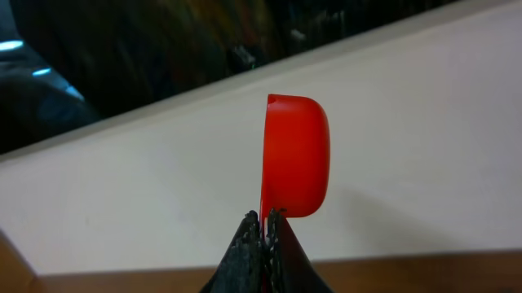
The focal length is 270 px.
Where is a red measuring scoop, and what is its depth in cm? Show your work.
Pixel: (296, 146)
Opposite edges: (292, 216), (299, 97)
Span in pixels = sqrt((299 - 292)**2 + (216 - 97)**2) = 119 px
Physical span ~ 5.0 cm
Depth = focal length * physical span / span in pixels = 270 * 5.0 / 119 = 11.3 cm
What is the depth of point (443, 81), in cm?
36.2
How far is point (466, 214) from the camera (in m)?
0.423
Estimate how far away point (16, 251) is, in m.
0.794
